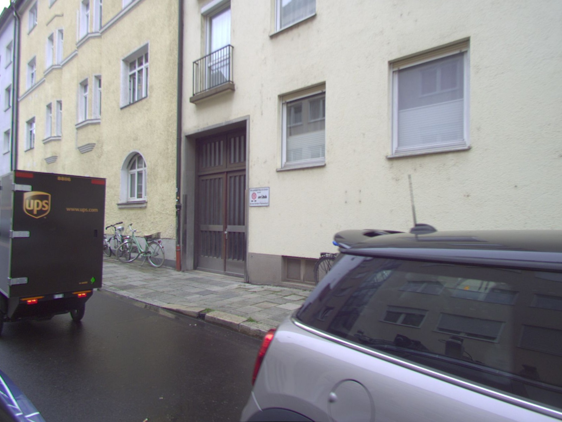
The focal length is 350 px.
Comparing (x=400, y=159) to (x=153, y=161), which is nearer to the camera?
(x=400, y=159)

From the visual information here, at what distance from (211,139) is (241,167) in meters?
1.50

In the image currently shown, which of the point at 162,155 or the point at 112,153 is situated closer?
the point at 162,155

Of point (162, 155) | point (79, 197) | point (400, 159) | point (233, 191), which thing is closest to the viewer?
point (79, 197)

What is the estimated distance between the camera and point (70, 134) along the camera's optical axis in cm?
1518

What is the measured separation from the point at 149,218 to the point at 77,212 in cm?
639

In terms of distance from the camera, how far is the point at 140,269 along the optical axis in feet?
31.8

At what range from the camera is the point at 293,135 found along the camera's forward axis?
7.26m

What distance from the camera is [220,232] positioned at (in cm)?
888

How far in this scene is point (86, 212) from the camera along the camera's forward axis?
436 cm

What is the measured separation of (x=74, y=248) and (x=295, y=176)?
4.00m

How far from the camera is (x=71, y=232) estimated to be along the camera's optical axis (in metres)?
4.16

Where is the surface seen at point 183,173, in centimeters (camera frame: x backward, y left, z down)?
(-940, 261, -98)

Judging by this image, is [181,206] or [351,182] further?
[181,206]

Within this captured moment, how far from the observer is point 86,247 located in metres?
4.33

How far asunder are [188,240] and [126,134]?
15.6 feet

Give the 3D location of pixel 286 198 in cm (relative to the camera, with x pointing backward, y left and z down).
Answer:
(-700, -12, -25)

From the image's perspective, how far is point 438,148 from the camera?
5143 millimetres

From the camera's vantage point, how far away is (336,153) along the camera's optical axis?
20.6 feet

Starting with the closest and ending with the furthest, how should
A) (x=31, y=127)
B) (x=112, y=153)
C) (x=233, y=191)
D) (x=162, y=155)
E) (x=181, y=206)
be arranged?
(x=233, y=191)
(x=181, y=206)
(x=162, y=155)
(x=112, y=153)
(x=31, y=127)

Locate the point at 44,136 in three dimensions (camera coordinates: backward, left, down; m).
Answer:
(-17.56, 11.85, -3.59)

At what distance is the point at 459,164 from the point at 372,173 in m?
1.32

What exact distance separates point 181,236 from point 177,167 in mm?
1801
